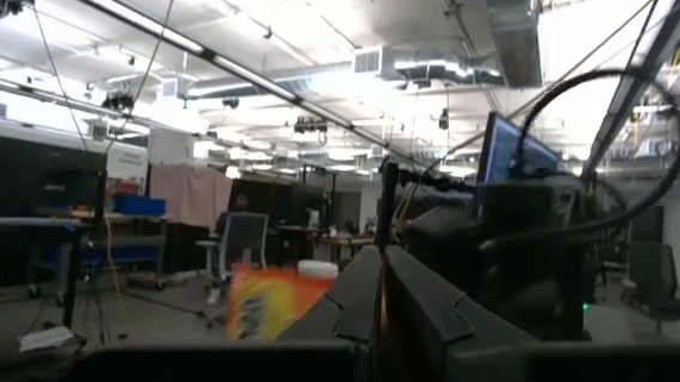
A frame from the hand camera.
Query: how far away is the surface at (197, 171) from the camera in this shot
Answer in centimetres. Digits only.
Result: 541.0
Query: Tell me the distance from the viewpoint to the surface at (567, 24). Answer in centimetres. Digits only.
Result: 304.8
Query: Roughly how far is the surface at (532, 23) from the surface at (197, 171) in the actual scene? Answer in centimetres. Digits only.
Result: 439.8
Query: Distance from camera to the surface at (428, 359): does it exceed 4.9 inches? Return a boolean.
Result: False
